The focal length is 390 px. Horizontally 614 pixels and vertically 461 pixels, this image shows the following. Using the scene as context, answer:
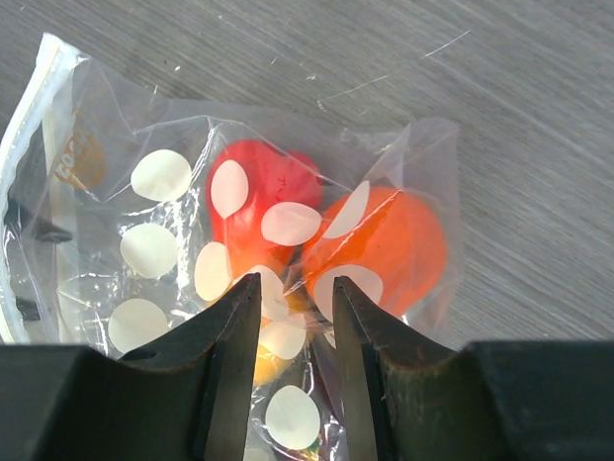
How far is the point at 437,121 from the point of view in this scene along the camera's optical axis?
0.236 m

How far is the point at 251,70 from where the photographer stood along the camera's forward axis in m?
0.244

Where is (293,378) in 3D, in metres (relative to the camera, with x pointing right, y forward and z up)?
(-0.006, 0.179, -0.069)

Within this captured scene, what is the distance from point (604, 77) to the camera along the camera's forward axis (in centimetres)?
22.4

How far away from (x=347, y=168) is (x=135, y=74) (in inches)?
5.95

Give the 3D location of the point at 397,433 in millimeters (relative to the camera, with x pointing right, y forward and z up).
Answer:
(14, 60, -32)

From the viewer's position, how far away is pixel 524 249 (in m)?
0.240

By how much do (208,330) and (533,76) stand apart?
23.6 cm

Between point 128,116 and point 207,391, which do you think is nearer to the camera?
point 207,391

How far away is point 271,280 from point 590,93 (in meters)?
0.213

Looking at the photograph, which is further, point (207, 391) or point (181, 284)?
point (181, 284)

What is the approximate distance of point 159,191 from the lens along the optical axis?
8.12 inches

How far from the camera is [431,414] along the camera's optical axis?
0.149 feet

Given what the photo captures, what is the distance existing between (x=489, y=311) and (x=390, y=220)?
13.2cm

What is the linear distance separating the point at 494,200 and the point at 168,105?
0.215 meters

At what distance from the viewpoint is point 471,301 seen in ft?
0.813

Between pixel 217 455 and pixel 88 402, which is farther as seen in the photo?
pixel 217 455

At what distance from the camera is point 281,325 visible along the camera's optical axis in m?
0.177

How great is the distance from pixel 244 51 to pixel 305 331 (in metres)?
0.175

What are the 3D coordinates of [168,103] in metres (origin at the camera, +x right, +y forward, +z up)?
(-0.090, 0.252, 0.083)

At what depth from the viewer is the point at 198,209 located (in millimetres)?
198

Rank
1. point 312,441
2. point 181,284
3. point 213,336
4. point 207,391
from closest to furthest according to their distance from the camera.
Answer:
point 207,391 → point 213,336 → point 312,441 → point 181,284

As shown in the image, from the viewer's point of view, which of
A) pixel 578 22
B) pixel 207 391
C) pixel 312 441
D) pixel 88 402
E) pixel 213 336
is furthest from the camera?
pixel 578 22
